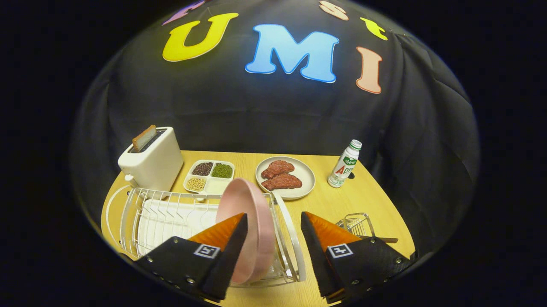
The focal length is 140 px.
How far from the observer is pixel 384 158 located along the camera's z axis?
702mm

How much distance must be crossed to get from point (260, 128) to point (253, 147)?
0.105 m

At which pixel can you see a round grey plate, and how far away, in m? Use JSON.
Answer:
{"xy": [307, 179], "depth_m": 0.469}

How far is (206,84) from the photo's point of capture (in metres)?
0.394

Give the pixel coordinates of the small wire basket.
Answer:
(357, 224)

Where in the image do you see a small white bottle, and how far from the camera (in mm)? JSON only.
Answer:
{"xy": [345, 163], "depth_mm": 403}

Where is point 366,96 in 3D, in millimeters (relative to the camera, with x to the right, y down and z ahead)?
(419, -340, 494)

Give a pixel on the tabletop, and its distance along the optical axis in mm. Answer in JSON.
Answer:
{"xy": [367, 200], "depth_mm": 418}

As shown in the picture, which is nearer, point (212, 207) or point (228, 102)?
point (212, 207)

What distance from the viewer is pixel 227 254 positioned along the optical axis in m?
0.067

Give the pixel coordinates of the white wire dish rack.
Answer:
(170, 212)

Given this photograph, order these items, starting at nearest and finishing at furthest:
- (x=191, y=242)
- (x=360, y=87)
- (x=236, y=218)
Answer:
(x=191, y=242) → (x=236, y=218) → (x=360, y=87)

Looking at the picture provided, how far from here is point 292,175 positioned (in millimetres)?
464

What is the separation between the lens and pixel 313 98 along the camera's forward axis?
492mm

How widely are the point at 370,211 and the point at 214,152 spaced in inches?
25.91

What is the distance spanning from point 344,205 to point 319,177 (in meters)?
0.161

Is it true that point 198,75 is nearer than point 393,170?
Yes

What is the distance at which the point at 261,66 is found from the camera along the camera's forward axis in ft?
1.280

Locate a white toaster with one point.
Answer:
(152, 163)

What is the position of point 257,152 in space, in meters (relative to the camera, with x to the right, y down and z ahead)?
(-0.087, -0.034, 0.620)

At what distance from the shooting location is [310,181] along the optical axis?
455 millimetres

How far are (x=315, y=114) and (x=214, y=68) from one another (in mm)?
453

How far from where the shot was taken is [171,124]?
0.451 m
